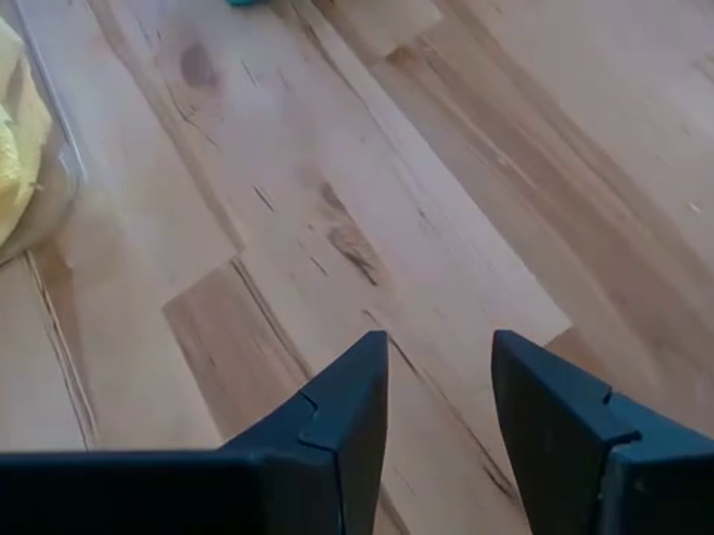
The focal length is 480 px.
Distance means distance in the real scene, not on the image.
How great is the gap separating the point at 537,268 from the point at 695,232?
2.30 inches

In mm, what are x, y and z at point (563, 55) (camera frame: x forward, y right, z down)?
(200, 89, -91)

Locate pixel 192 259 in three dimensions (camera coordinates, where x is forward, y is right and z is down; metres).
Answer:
(0.217, -0.071, -0.003)

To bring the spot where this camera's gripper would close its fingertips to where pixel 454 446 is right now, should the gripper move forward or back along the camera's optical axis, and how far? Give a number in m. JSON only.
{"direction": "forward", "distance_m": 0.060}

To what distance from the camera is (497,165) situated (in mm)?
194

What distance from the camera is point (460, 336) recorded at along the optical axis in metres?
0.178

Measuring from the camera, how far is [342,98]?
8.76 inches

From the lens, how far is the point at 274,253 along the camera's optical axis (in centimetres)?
20.8

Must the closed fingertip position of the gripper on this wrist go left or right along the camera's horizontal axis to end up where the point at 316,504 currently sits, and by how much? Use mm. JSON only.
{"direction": "left", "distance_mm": 25}

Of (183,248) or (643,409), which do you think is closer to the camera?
(643,409)

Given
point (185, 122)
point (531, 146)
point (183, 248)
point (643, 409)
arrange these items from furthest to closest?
point (185, 122) > point (183, 248) > point (531, 146) > point (643, 409)

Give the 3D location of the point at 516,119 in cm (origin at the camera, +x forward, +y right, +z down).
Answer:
(19.7, 6.7, -6.2)

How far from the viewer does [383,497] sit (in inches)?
6.65

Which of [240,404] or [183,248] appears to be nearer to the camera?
[240,404]

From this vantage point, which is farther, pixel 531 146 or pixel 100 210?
pixel 100 210

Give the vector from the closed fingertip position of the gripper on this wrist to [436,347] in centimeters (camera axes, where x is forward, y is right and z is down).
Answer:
(7.2, 0.9, 1.1)

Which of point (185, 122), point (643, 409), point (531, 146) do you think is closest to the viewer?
point (643, 409)

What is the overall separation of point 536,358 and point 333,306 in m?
0.116

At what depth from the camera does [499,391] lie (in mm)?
98

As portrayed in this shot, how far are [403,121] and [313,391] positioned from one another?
162 mm

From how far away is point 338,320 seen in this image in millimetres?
192

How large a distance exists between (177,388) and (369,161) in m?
0.123

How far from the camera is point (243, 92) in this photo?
0.238 metres

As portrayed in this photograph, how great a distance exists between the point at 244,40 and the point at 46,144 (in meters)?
0.113

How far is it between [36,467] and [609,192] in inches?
7.52

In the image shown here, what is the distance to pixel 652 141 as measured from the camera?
18.0 cm

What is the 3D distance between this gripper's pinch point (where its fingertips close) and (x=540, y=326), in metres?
0.079
